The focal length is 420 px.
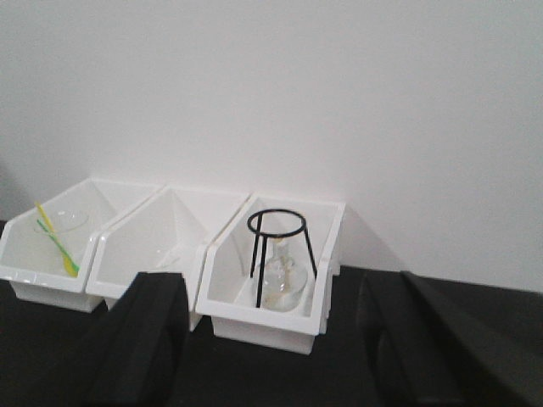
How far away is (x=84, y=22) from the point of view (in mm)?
668

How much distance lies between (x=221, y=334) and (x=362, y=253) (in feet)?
0.889

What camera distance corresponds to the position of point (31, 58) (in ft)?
2.360

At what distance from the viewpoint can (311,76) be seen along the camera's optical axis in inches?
23.84

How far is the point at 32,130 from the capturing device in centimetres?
77.6

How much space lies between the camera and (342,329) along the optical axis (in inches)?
22.22

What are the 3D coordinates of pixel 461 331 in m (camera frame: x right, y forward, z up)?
(0.036, 0.081, -0.027)

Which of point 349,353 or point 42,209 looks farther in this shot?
point 42,209

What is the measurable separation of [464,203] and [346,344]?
269 mm

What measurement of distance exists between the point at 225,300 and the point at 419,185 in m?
0.327

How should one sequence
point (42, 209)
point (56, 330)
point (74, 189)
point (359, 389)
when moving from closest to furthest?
point (359, 389) < point (56, 330) < point (42, 209) < point (74, 189)

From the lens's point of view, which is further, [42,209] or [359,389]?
[42,209]

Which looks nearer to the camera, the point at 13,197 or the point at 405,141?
the point at 405,141

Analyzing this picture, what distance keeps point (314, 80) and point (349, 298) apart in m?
0.325

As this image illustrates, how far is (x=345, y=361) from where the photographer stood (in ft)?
1.683

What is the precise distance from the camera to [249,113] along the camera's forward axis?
652 mm

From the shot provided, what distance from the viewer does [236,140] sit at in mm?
675

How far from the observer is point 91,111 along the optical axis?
2.385 ft

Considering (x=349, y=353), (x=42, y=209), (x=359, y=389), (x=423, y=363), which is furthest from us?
(x=42, y=209)

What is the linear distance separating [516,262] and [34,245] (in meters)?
0.722

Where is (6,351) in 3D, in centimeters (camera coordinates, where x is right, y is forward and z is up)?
(-33.6, 53.6, -20.5)

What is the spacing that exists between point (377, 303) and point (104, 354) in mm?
59

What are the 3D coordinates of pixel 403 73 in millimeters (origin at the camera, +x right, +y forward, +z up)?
(178, 572, 158)
